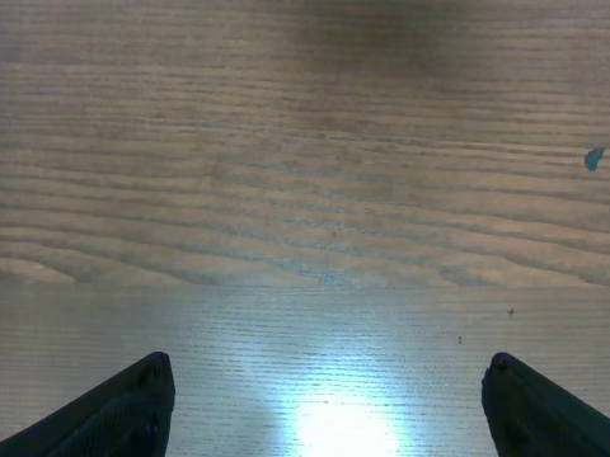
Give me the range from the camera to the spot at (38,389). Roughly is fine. 29 cm
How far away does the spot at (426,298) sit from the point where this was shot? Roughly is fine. 27 cm
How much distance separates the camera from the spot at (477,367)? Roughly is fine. 27 cm
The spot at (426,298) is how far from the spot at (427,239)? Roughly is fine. 4 cm
